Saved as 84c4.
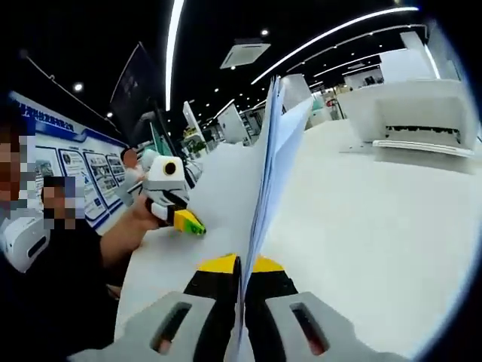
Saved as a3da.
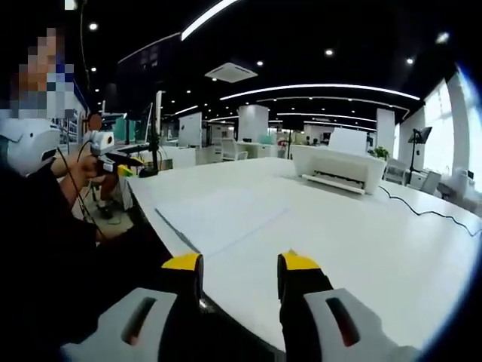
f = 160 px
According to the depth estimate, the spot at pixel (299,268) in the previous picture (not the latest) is 13.6 cm from the camera.
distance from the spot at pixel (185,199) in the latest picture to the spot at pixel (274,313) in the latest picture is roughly 36.7 cm
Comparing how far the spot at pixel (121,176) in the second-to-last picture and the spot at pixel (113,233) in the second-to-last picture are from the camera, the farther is the spot at pixel (121,176) in the second-to-last picture.
